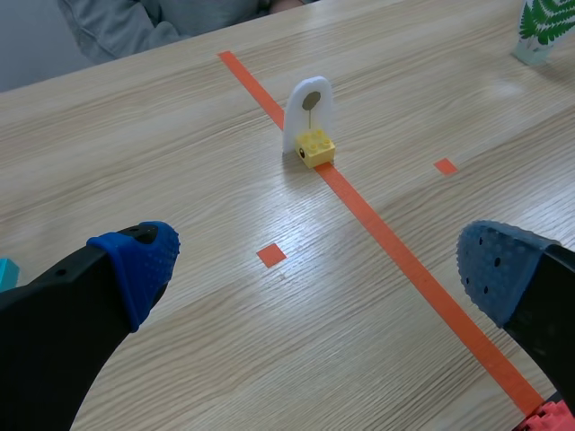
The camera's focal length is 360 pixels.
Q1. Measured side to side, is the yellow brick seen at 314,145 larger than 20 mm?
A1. Yes.

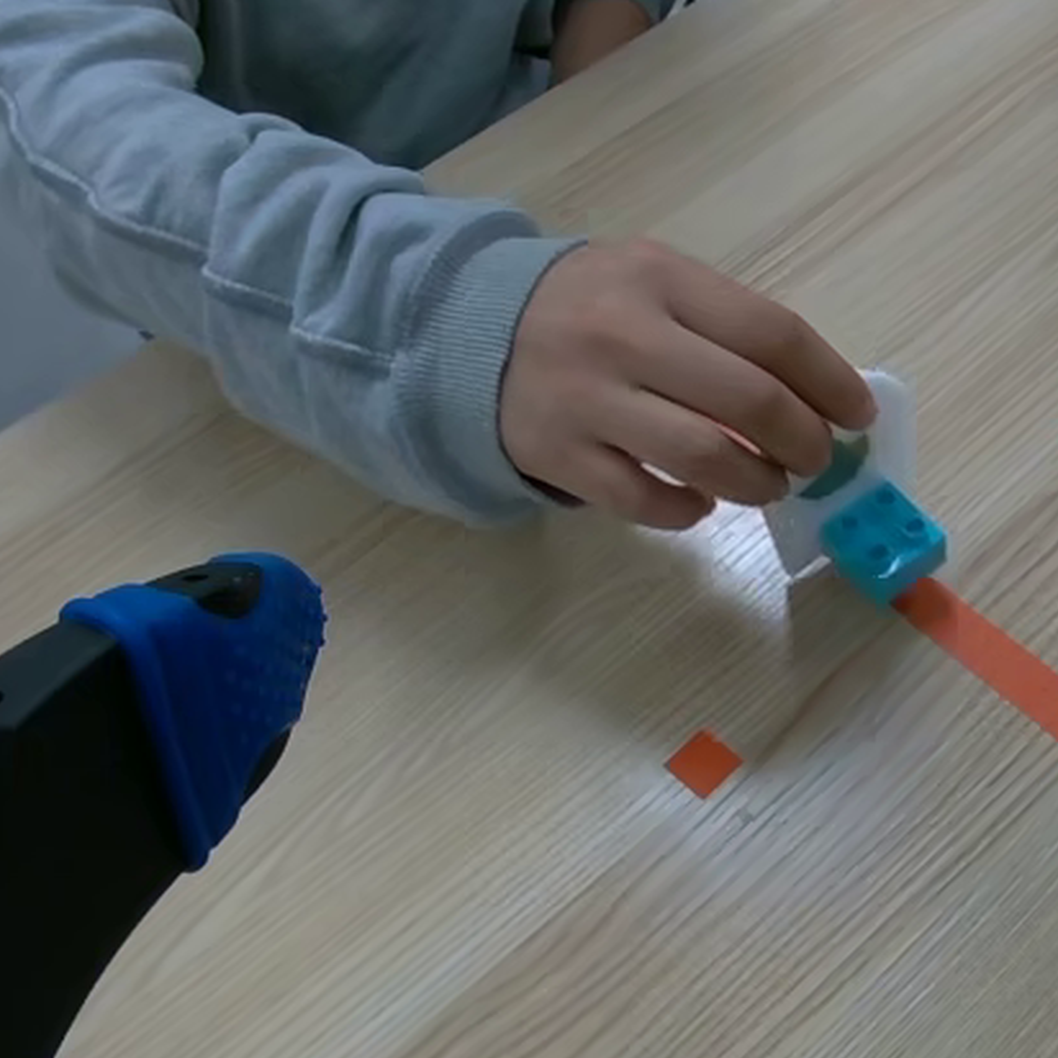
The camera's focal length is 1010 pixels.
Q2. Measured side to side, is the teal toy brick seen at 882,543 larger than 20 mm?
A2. Yes.

